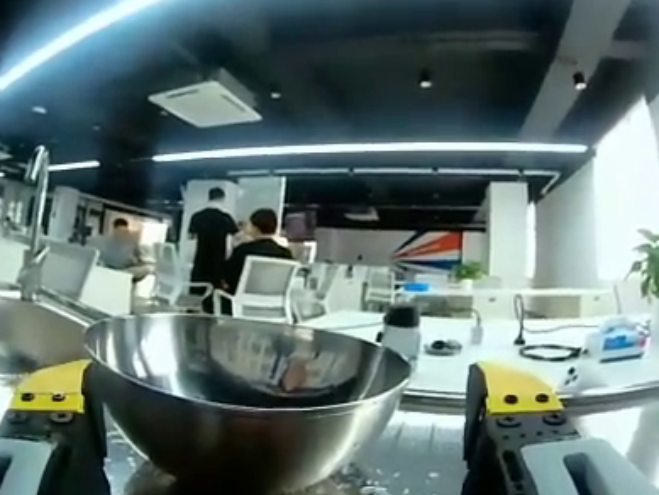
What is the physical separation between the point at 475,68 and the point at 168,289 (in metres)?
3.523

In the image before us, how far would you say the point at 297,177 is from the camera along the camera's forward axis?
5.414 metres

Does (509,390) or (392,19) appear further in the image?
(392,19)

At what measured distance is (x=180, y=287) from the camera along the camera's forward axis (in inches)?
119.13

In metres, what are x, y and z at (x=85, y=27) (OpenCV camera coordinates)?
(-1.992, -1.753, 2.021)

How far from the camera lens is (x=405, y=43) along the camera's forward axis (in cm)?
263.2

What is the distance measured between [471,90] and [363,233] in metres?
2.822

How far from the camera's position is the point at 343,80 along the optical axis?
10.691ft

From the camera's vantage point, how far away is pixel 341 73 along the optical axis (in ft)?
10.318

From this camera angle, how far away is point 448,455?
0.793 feet

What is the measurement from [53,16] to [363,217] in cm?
486.3

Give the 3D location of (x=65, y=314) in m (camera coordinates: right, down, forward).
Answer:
(-0.495, 0.149, 0.544)

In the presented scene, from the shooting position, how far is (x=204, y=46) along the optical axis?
2690 millimetres

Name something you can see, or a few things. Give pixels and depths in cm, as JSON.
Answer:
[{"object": "steel bowl", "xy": [248, 397], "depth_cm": 24.9}]

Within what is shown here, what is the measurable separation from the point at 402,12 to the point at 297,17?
0.831 meters

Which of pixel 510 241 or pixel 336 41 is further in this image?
pixel 510 241

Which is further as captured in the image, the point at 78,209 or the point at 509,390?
the point at 78,209

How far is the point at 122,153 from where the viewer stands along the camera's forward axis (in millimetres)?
4810
